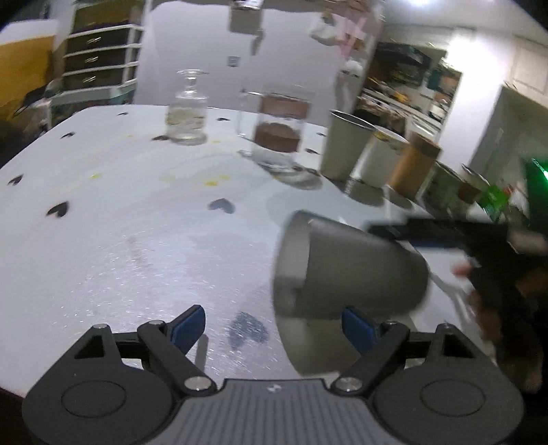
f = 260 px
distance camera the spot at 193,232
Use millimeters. 229 mm
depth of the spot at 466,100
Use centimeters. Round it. 131 cm
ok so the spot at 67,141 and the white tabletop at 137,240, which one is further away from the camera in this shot the spot at 67,141
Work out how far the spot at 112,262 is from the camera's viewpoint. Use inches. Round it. 7 in
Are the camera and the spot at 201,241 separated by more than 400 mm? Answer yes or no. no
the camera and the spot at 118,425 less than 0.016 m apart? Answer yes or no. no
